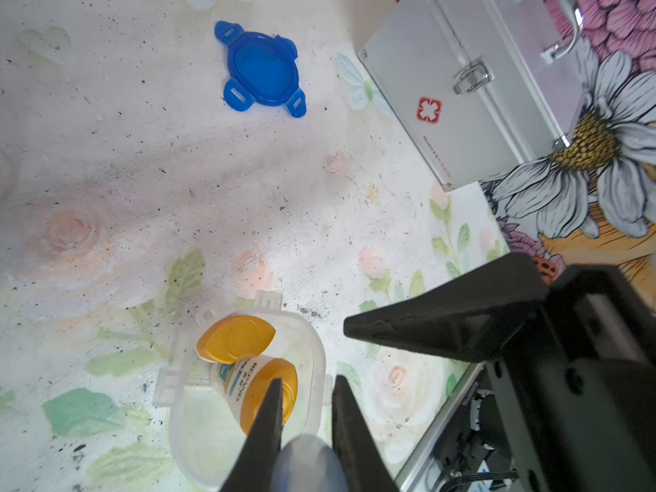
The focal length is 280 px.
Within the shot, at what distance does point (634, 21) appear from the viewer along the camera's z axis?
369 mm

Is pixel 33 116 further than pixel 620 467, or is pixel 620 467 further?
pixel 33 116

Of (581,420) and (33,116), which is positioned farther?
(33,116)

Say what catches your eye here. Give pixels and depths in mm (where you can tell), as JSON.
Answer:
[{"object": "open clear cup", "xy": [315, 346]}, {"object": "silver metal case", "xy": [463, 106], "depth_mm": 375}, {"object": "loose blue four-tab lid", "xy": [260, 69], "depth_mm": 318}]

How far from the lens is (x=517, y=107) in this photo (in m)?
0.34

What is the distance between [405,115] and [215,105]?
0.935 feet

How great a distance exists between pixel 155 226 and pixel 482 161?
16.62 inches

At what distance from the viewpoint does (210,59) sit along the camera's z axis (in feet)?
0.96

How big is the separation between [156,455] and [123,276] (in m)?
0.14

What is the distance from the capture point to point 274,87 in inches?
12.74

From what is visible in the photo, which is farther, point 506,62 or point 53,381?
point 506,62

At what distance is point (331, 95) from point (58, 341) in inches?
14.99

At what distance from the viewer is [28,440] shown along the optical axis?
182 mm

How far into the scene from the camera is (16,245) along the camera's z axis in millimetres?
191

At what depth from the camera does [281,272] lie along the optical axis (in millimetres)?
299

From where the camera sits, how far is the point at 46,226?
20.2cm

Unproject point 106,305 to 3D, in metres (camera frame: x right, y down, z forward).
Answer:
(-0.181, 0.045, 0.215)

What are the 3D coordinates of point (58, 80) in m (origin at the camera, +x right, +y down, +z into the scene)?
(-0.233, -0.133, 0.218)
